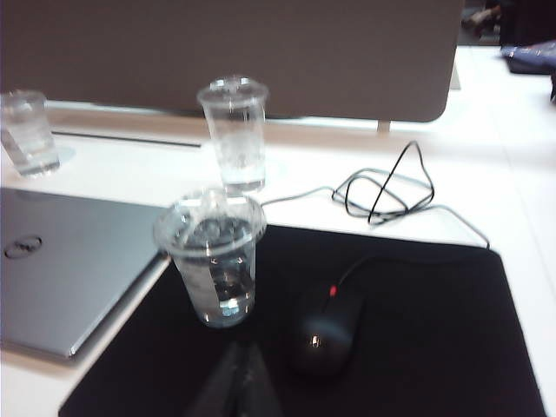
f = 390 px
Input: How far apart are the coffee cup at [214, 261] and the surface at [409, 334] in real space, point to point? Measure in cm. Just the number. If something is missing from the image, reply "N/A".
Output: 18.9
